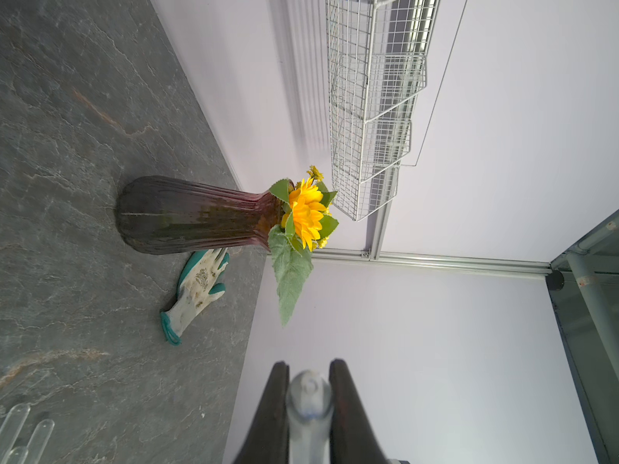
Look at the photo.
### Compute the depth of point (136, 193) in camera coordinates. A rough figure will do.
around 31 cm

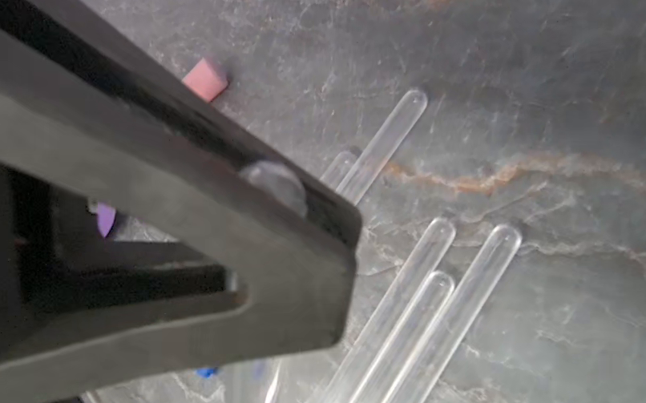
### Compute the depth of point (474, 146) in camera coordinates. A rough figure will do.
around 30 cm

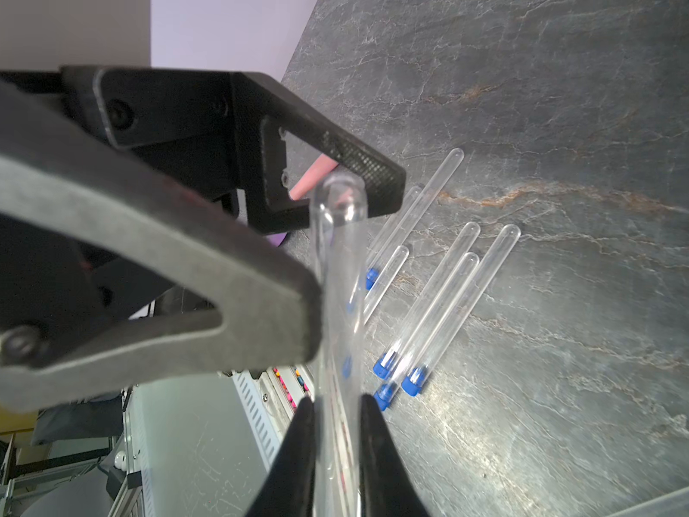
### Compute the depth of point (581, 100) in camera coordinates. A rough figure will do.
around 23 cm

